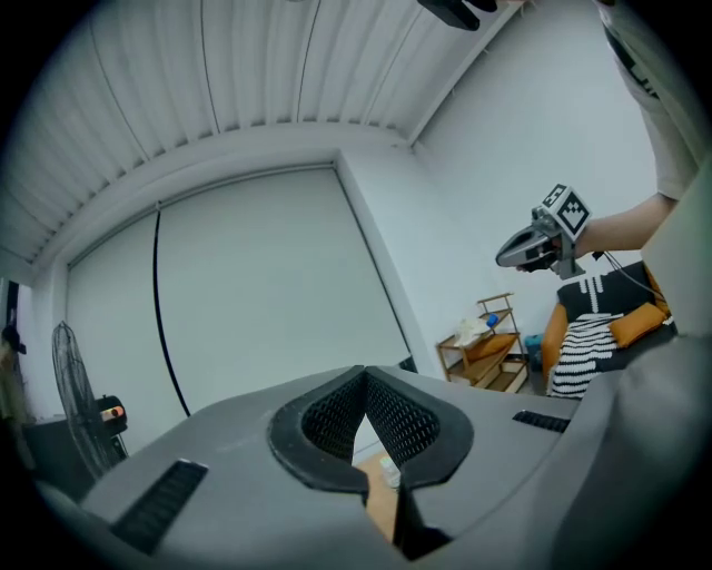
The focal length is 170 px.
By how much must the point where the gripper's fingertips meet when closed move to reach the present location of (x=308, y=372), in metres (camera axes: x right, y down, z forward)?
(-0.354, 0.536, 0.911)

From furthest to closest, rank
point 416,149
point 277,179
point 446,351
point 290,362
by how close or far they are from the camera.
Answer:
point 416,149
point 277,179
point 446,351
point 290,362

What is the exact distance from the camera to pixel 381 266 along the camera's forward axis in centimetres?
134.7

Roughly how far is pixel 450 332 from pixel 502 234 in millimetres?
1049

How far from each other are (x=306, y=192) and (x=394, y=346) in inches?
59.26

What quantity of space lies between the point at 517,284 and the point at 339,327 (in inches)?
65.14

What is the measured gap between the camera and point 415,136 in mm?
1538

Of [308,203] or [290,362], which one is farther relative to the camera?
[308,203]

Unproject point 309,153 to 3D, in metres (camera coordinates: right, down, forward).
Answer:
(-0.462, -1.196, 1.270)

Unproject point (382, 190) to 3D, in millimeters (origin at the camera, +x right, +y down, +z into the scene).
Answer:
(187, -811, 1344)

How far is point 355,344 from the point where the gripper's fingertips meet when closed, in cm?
112.6

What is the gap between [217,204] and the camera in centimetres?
105.8

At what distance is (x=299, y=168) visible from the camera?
1.35 meters

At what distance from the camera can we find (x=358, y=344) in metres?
1.18

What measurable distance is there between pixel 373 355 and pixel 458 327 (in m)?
0.67

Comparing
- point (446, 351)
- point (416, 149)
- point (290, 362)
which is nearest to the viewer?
point (290, 362)

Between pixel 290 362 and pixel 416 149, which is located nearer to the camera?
pixel 290 362

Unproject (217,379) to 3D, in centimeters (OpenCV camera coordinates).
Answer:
(-93.2, 62.0, 81.3)

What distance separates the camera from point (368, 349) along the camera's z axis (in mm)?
1191

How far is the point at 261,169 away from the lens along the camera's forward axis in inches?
47.63

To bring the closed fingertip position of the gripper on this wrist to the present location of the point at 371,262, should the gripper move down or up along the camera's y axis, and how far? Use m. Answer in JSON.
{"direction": "up", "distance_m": 0.235}

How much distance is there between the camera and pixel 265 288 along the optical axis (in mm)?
1059

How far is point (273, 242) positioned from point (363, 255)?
0.71 meters

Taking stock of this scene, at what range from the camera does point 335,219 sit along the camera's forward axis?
1.36m

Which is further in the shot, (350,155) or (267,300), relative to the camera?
(350,155)

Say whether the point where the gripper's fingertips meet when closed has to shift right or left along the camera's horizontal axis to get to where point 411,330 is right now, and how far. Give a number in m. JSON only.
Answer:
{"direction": "right", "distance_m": 0.376}

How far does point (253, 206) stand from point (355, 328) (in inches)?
49.93
